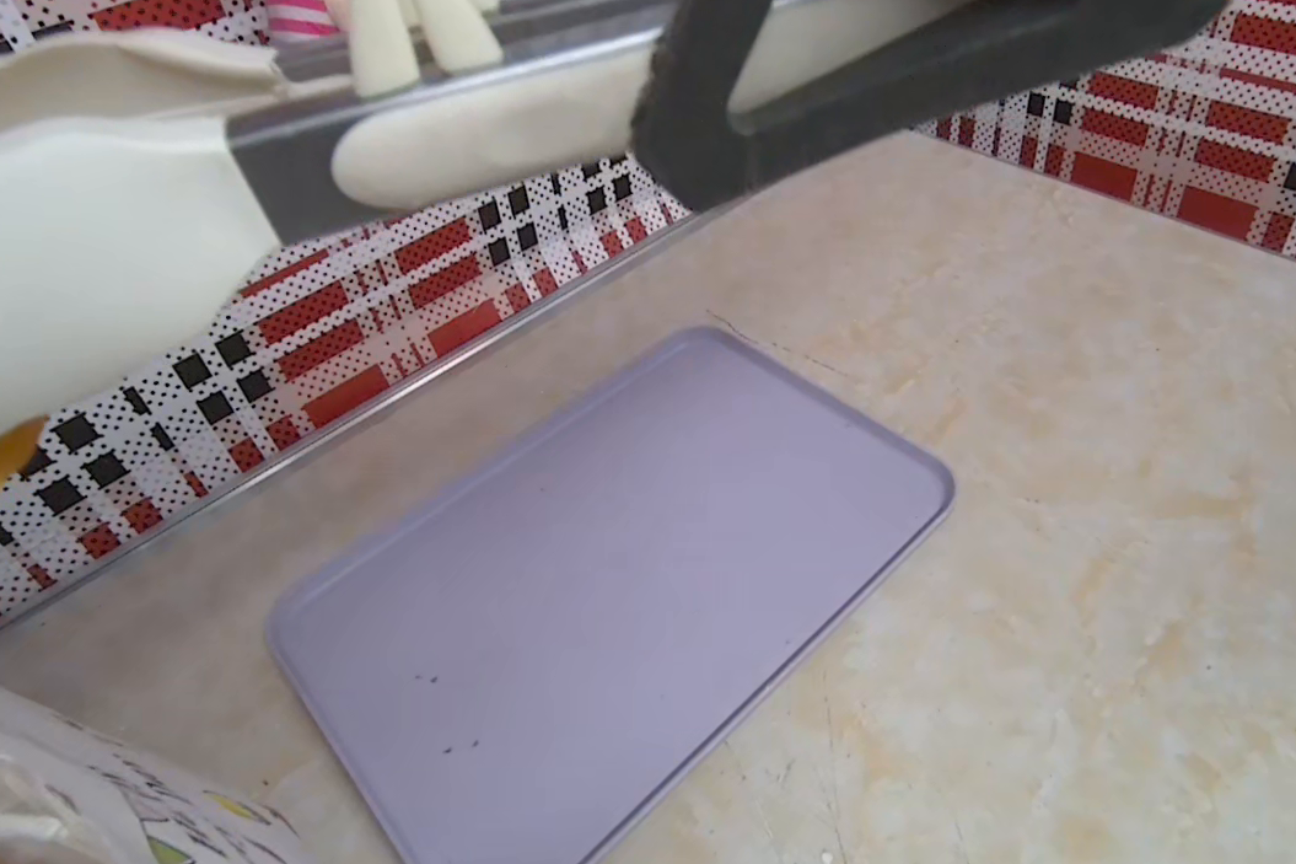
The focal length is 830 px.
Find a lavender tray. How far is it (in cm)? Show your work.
Pixel: (536, 644)
Opposite edges: (361, 789), (897, 436)
Apparent size = √((897 − 361)² + (789 − 436)²) = 642 px
Actual size ≈ 38.5 cm
Depth = focal length × actual size / apparent size = 830 × 38.5 / 642 = 49.8 cm
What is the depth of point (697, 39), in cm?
10.9
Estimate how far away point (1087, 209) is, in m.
0.755
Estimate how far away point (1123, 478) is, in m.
0.536
